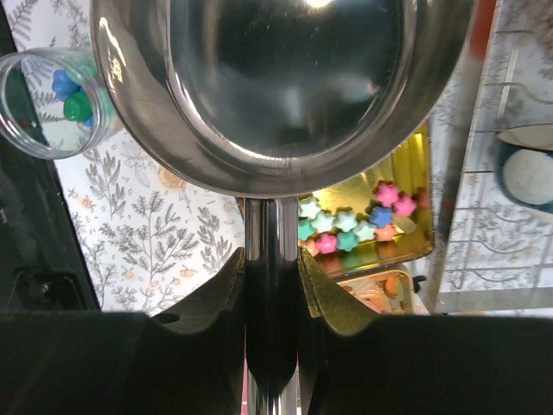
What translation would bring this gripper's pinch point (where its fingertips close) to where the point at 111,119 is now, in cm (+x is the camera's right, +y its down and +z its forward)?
(-10.6, -7.8, 6.9)

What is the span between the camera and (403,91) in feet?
0.36

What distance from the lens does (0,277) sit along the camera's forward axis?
389 millimetres

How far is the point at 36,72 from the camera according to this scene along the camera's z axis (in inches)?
11.61

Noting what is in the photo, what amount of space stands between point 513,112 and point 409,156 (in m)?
0.10

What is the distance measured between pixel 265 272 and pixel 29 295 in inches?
16.38

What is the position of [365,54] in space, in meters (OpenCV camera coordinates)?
(0.029, -0.051, 0.111)

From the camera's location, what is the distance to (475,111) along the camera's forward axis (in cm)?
25.5

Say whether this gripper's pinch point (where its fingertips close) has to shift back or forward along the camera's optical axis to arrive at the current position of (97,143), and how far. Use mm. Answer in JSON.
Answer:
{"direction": "forward", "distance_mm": 68}

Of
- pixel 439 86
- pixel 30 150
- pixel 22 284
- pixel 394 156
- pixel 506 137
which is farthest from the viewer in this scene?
pixel 22 284

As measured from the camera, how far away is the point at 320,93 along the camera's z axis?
0.11 meters

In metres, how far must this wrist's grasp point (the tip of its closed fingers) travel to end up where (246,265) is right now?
0.04

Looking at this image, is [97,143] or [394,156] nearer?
[97,143]

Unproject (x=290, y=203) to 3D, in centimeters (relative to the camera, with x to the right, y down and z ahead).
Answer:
(0.5, -0.3, 11.1)

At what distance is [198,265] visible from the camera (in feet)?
1.28

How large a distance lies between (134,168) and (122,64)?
0.809ft

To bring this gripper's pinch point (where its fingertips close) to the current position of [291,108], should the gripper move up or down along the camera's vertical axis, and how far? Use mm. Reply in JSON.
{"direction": "up", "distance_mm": 53}

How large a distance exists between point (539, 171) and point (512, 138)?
0.06 meters

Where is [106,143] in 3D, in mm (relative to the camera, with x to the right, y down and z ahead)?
(-164, -66, 325)

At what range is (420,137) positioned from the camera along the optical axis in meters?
0.33

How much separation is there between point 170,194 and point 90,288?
0.537 ft

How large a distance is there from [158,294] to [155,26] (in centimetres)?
35.4

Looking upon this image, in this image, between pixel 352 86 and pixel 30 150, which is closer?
pixel 352 86

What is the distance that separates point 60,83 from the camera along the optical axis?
0.25 meters

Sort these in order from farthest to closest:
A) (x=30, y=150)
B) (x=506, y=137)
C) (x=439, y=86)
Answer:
(x=506, y=137) > (x=30, y=150) > (x=439, y=86)

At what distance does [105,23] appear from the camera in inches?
4.14
